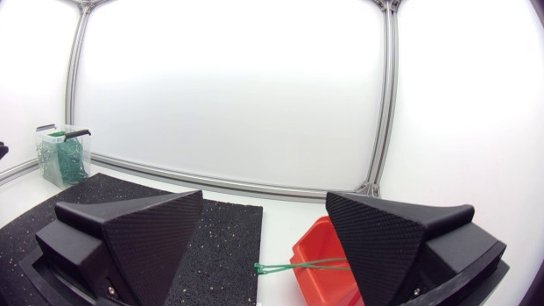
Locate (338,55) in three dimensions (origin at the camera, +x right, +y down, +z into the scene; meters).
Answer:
(0.216, -0.310, 0.561)

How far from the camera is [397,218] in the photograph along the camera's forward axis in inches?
1.92

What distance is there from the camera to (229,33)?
0.542 metres

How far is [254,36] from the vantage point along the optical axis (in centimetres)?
54.6

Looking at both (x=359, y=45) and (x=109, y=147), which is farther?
(x=109, y=147)

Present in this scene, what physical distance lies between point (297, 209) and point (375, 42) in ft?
2.027

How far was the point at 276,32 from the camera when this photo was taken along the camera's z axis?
1.781 ft

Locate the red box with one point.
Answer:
[318,265]

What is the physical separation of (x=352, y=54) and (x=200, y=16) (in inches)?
20.70

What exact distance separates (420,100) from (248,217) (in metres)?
0.558

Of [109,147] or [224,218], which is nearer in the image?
[224,218]

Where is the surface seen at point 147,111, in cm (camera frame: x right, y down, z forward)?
(-44.2, -14.3, 60.0)

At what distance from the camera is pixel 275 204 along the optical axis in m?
0.593

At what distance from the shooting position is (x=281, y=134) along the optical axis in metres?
0.625

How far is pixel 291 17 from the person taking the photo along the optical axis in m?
0.530

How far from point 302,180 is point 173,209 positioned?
61.1 cm

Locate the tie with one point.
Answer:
(296, 266)

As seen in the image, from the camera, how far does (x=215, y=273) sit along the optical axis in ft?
0.929

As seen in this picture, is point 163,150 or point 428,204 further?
point 163,150
